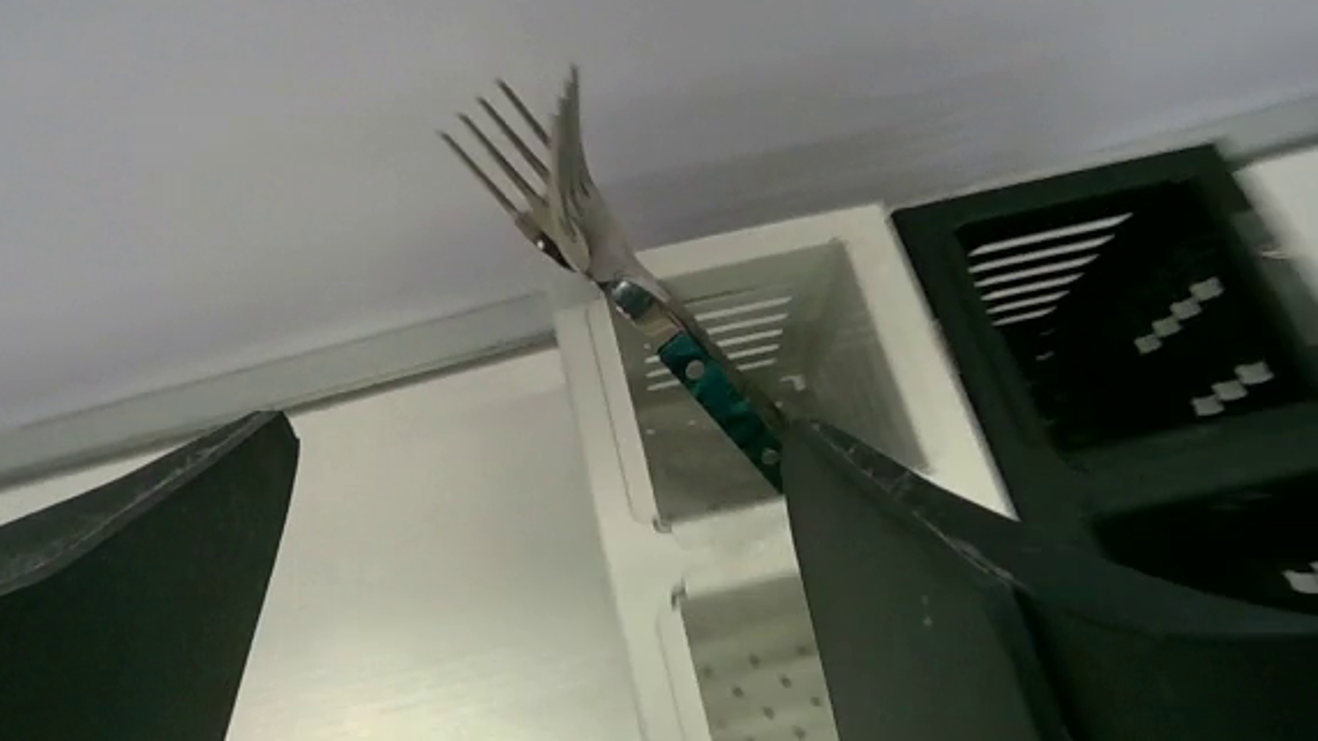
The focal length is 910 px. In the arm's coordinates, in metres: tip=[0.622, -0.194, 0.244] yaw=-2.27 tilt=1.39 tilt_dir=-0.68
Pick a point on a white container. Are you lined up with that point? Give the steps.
White container: at (622, 460)
Spot straight below the gripper: (606, 655)
Gap right in the picture ≈ 0.012 m
Gap up in the picture ≈ 0.027 m
Picture right, in the arm's axes = (cos(yaw), sin(yaw)) = (cos(-2.27), sin(-2.27)) = (-0.644, -0.765)
Picture up, in the arm's axes = (-sin(yaw), cos(yaw)) = (0.765, -0.644)
Move = gap right × picture right + gap up × picture up = 0.012 × (-0.644, -0.765) + 0.027 × (0.765, -0.644) = (0.013, -0.027) m
Goal = tip + move = (0.622, -0.194) + (0.013, -0.027) = (0.635, -0.221) m
Length of the move = √(0.013² + (-0.027)²) = 0.030 m
Lined up (within 0.02 m)? 0.030 ≥ 0.02, so no
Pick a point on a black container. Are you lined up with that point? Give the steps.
Black container: at (1134, 345)
Spot straight below the gripper: (606, 655)
Gap right in the picture ≈ 0.178 m
Gap up in the picture ≈ 0.080 m
Picture right, in the arm's axes = (cos(yaw), sin(yaw)) = (cos(-2.27), sin(-2.27)) = (-0.644, -0.765)
Picture up, in the arm's axes = (-sin(yaw), cos(yaw)) = (0.765, -0.644)
Move = gap right × picture right + gap up × picture up = 0.178 × (-0.644, -0.765) + 0.080 × (0.765, -0.644) = (-0.053, -0.188) m
Goal = tip + move = (0.622, -0.194) + (-0.053, -0.188) = (0.569, -0.382) m
Length of the move = √((-0.053)² + (-0.188)²) = 0.195 m
Lined up (within 0.02 m)? 0.195 ≥ 0.02, so no
